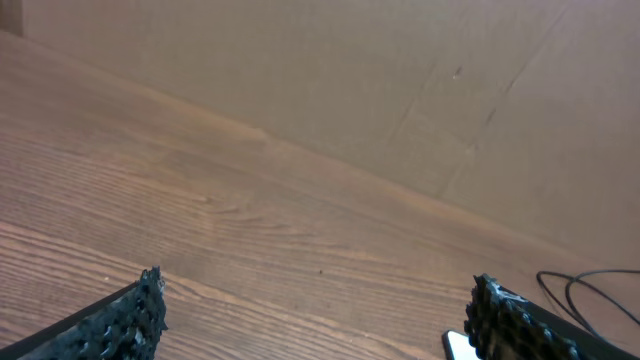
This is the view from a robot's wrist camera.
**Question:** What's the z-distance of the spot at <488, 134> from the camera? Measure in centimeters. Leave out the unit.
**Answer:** 60.7

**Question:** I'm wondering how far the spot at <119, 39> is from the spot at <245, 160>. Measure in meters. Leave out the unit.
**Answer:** 0.313

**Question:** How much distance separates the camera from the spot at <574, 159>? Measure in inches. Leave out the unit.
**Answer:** 24.6

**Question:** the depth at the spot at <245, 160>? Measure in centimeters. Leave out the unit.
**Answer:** 49.9

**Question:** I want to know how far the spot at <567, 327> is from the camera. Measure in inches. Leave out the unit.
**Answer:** 2.6

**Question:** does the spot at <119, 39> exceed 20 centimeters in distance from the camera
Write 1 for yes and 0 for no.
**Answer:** 1

